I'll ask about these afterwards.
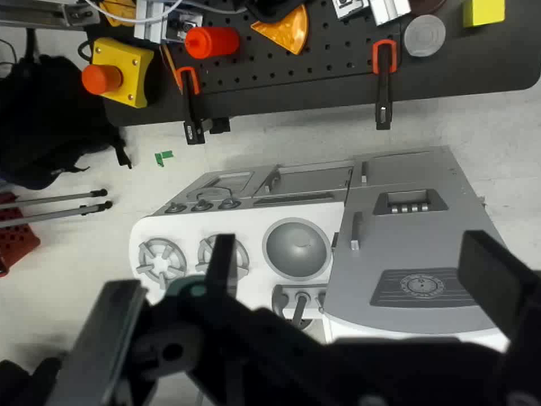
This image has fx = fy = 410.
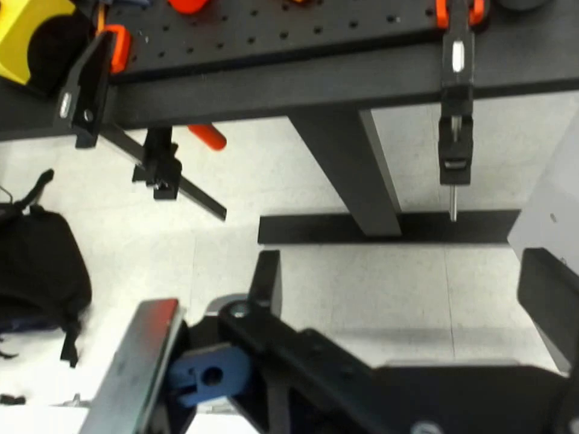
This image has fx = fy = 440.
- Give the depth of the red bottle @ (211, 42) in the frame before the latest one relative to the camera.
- Roughly 0.487 m.
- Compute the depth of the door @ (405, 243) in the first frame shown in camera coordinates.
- The camera is 0.671 m from the door @ (405, 243) in the first frame shown.
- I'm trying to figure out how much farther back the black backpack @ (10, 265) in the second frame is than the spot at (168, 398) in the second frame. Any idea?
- 1.021 m behind.
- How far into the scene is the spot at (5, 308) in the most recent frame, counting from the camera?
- Around 1.062 m.
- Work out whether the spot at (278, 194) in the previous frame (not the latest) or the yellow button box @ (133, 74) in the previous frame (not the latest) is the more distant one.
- It's the spot at (278, 194) in the previous frame (not the latest).
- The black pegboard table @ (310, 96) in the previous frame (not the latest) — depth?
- It's 0.565 m away.
